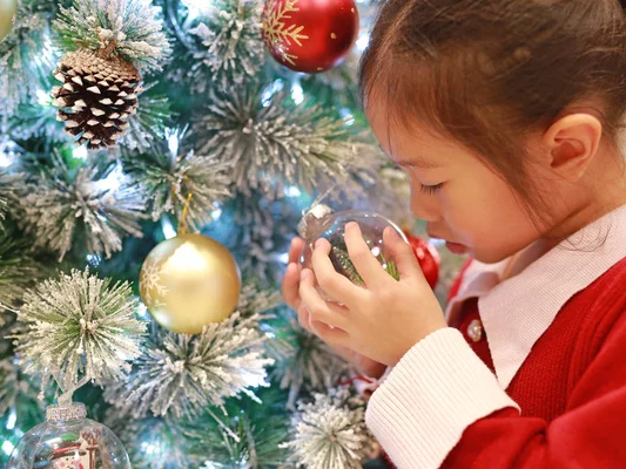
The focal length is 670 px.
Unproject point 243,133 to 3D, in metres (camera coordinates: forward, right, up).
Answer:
(0.79, -0.08, 0.12)

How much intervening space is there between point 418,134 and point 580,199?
19 cm

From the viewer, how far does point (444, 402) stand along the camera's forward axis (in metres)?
0.60

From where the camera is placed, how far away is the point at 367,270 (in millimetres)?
662

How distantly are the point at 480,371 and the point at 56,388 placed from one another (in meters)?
0.44

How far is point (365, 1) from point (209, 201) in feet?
1.09

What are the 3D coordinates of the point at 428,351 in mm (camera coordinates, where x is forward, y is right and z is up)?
(625, 107, -109)

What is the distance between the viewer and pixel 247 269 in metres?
0.84

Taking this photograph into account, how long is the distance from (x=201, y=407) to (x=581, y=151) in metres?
0.50

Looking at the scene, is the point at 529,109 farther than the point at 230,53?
No

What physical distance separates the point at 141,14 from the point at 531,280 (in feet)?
1.57

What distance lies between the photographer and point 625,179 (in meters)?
0.72

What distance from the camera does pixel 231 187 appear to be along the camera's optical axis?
0.83 metres

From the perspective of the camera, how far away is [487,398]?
0.59 meters

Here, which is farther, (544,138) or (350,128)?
(350,128)

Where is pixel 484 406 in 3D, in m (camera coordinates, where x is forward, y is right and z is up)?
(0.59, 0.15, -0.15)

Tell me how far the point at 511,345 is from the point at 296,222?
0.32 metres

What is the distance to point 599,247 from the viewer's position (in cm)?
66

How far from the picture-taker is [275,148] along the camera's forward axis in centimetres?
77

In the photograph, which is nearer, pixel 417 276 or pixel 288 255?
pixel 417 276

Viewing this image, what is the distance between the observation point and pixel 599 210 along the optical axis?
71cm
